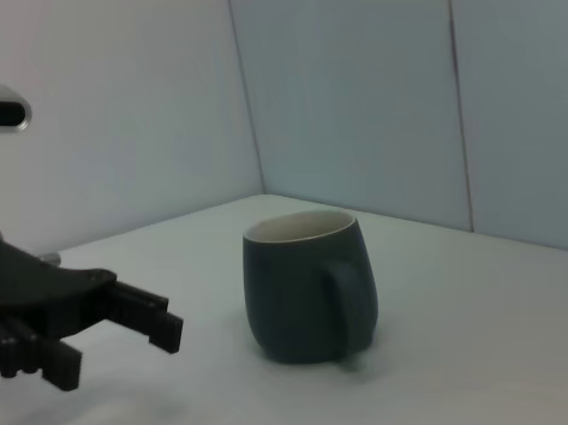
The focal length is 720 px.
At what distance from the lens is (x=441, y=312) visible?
567mm

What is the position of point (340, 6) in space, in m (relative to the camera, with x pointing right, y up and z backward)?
(0.064, 0.235, -0.824)

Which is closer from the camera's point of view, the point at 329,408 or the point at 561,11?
the point at 329,408

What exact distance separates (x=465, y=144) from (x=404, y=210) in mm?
136

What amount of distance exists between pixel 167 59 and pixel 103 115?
0.398 ft

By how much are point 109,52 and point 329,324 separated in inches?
23.84

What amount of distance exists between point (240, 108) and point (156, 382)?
0.626 meters

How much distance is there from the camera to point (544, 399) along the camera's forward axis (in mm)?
426

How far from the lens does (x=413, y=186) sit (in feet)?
2.624

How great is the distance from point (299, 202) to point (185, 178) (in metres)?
0.174

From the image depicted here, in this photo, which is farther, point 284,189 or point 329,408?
point 284,189

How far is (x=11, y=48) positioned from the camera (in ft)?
2.966

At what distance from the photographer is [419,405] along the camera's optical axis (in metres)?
0.441

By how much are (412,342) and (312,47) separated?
0.476 metres

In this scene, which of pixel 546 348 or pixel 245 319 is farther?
pixel 245 319

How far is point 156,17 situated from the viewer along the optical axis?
0.999m

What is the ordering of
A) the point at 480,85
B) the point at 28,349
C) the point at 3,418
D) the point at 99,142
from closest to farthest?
the point at 28,349 < the point at 3,418 < the point at 480,85 < the point at 99,142

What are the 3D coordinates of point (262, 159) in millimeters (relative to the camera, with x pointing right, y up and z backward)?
(-32, 79, -1076)

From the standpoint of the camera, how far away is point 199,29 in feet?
3.397

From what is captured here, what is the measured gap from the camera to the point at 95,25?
3.135 feet

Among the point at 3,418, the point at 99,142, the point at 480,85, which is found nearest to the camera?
the point at 3,418

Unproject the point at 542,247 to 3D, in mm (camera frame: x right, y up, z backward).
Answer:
(237, -32, -668)

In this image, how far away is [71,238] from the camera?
973 millimetres
